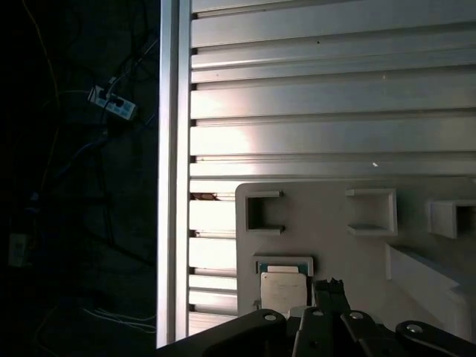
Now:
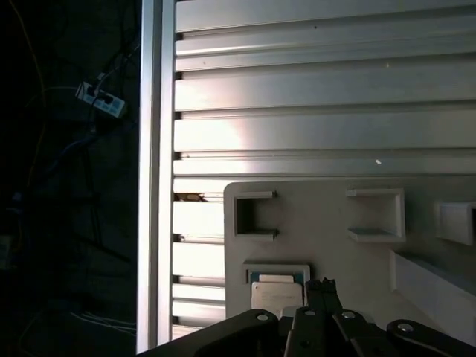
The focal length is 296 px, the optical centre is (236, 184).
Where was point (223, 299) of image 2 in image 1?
[235, 288]
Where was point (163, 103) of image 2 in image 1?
[180, 111]
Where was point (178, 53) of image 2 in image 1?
[193, 66]
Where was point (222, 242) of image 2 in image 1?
[234, 237]
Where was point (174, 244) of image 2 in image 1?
[190, 239]
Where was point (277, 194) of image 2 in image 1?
[284, 193]
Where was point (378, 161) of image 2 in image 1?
[375, 164]
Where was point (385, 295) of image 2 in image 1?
[381, 285]
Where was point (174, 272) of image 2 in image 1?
[190, 264]
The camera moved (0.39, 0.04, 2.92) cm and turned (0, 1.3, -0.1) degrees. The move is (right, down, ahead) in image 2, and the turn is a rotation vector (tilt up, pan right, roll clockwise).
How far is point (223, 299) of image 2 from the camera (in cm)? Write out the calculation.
In image 1: (235, 288)
Lens distortion: small
With the camera's turn undone = (235, 288) rotated by (0, -1.3, 0.1) degrees = (228, 288)
Shift in y = 288 − 299 = -11 px
Pixels from centre = 288 − 184 = 104 px
Depth = (focal length × move down − pixels from centre × move ahead) ÷ shift = (296 × 0.04 − 104 × 2.92) ÷ (-11) = (11.84 − 303.68) ÷ (-11) = -291.84 ÷ (-11) = 26.5 cm
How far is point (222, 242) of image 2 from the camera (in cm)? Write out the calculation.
In image 1: (234, 237)
Lens distortion: small
With the camera's turn undone = (234, 237) rotated by (0, -1.3, 0.1) degrees = (227, 237)
Shift in x = 227 − 222 = 5 px, too small to triangulate
Depth by eye ≈ 27.2 cm
